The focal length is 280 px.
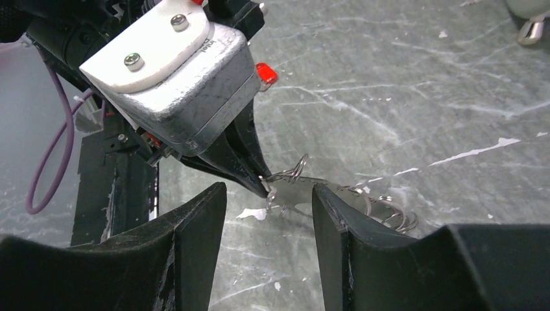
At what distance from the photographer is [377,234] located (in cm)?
7.7

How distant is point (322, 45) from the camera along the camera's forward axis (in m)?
0.43

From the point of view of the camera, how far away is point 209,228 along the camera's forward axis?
113 mm

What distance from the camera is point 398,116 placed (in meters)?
0.35

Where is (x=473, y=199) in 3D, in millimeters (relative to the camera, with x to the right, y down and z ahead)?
(202, 47, 291)

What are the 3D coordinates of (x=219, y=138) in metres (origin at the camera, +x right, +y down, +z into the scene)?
(-0.036, -0.009, 0.168)

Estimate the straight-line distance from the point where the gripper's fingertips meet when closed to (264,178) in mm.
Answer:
82

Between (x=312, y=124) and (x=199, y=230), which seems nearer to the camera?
(x=199, y=230)

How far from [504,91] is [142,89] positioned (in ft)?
1.33

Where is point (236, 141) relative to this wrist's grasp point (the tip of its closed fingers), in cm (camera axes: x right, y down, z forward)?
(-2.4, -2.7, 4.0)

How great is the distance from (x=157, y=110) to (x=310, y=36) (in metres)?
0.40

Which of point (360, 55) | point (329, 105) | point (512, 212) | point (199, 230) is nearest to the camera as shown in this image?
point (199, 230)

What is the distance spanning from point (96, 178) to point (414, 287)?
0.45 meters

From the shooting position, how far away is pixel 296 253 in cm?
30.2

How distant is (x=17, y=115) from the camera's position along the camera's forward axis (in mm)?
498

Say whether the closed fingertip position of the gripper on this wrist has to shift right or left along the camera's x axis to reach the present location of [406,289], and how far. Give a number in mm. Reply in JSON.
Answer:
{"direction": "right", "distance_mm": 27}

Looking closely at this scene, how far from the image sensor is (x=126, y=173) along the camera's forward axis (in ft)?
1.28

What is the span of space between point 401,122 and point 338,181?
111mm

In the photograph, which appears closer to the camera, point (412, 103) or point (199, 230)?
point (199, 230)

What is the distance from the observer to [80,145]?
1.416 ft

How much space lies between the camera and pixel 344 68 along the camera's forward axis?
15.86 inches

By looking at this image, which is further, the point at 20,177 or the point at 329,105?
the point at 20,177

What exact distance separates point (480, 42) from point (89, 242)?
1.891 feet

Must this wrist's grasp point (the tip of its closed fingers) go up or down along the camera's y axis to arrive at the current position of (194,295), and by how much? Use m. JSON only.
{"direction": "down", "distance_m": 0.029}

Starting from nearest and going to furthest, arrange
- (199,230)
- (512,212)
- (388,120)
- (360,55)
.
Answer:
(199,230) < (512,212) < (388,120) < (360,55)

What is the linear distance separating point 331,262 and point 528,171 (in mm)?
315

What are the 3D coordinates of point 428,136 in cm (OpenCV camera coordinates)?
(17.6, -2.1, 33.2)
